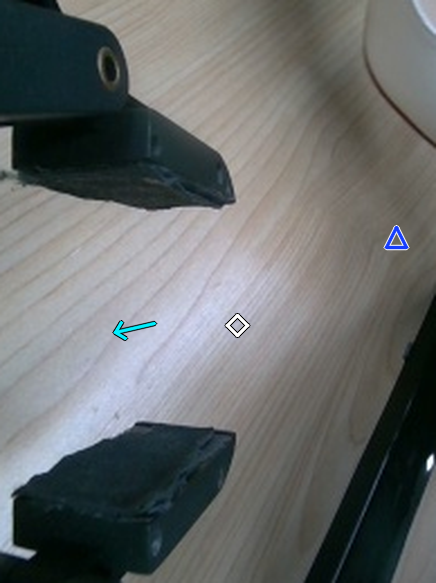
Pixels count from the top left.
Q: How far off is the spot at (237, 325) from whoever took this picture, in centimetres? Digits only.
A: 20
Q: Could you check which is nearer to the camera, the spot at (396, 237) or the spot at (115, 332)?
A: spot at (115, 332)
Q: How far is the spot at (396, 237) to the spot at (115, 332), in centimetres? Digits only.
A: 17
